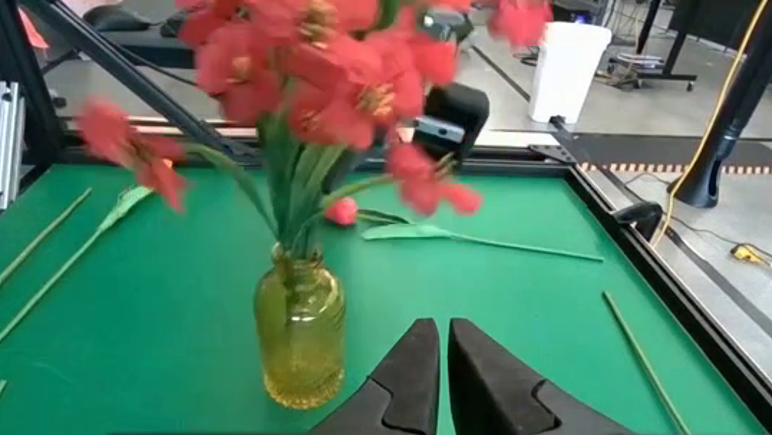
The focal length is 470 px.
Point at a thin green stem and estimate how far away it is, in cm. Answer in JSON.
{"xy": [609, 299], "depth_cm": 49.2}
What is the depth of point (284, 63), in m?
0.174
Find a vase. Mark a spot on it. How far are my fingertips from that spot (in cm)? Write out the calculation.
Where the fingertips would meet: pixel (445, 341), depth ≈ 10.9 cm
Vase: pixel (299, 303), depth ≈ 29.6 cm
Ahead = object depth - fingertip depth = 29.6 - 10.9 = 18.7 cm
Right of the fingertips ≈ -7.5 cm
Down from the fingertips ≈ 0.8 cm
Straight-line distance = √(ahead² + right² + down²) = √(18.7² + (-7.5)² + 0.8²) = 20.2 cm
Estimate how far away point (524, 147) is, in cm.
76.1
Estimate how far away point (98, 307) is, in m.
0.420
